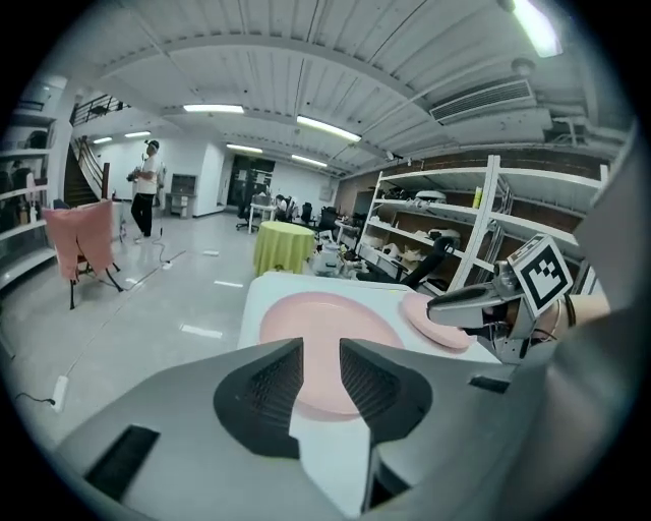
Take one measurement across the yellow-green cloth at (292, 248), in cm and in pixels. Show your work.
Physical size ≈ 62.6 cm
Edge pixels: (254, 248), (313, 248)
Size in pixels = 313 - 254 = 59 px
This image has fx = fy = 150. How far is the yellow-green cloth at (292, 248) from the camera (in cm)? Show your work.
Distance from the camera = focal length * physical size / size in pixels = 150 * 62.6 / 59 = 159.2 cm
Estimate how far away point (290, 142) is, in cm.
418.3
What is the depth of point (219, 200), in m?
5.215
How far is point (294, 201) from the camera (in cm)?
519.4
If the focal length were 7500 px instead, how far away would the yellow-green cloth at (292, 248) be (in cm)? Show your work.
Distance from the camera = focal length * physical size / size in pixels = 7500 * 62.6 / 59 = 7957.6 cm
